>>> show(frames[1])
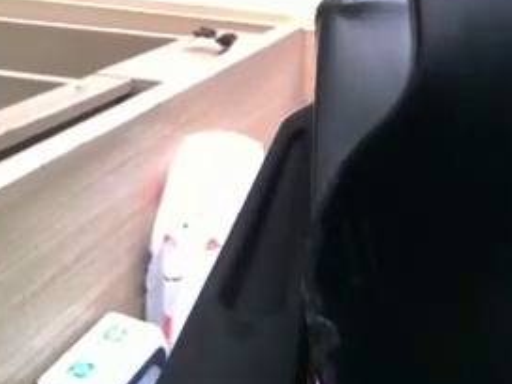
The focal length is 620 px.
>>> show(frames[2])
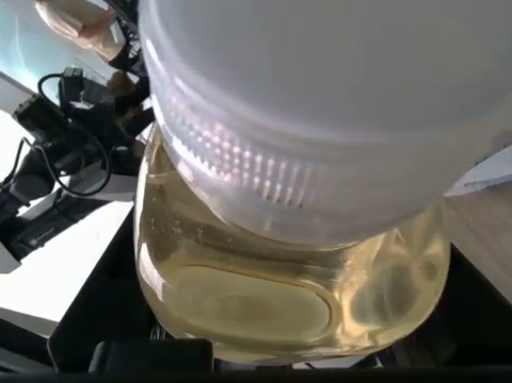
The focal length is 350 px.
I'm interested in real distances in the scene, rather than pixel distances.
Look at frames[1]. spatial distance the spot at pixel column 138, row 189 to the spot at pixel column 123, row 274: 7.8cm
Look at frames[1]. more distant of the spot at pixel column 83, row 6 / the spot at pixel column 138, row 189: The spot at pixel column 83, row 6
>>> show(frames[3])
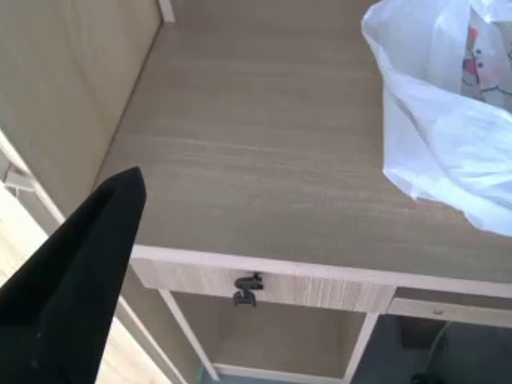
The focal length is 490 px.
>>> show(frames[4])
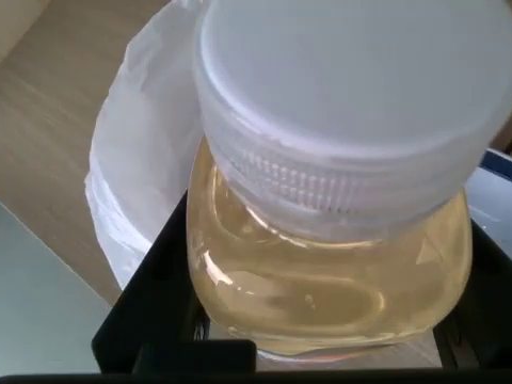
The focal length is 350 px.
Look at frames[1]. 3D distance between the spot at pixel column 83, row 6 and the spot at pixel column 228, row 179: 58.4cm
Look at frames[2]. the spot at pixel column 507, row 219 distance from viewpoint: 42.1cm
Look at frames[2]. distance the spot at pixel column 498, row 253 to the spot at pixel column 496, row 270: 2.0cm
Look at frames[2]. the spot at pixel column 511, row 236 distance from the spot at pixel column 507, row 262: 3.3cm
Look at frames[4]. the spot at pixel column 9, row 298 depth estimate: 126.4cm
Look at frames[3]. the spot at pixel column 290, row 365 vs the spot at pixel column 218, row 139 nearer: The spot at pixel column 218, row 139
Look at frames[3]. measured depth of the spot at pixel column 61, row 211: 44.4cm
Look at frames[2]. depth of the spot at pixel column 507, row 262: 39.9cm
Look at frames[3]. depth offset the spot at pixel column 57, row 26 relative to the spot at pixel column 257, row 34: -21.4cm
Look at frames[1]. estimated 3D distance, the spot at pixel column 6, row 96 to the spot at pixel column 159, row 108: 28.5cm
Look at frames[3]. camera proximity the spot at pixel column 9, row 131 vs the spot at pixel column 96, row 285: The spot at pixel column 96, row 285
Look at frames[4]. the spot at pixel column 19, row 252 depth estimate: 131.5cm
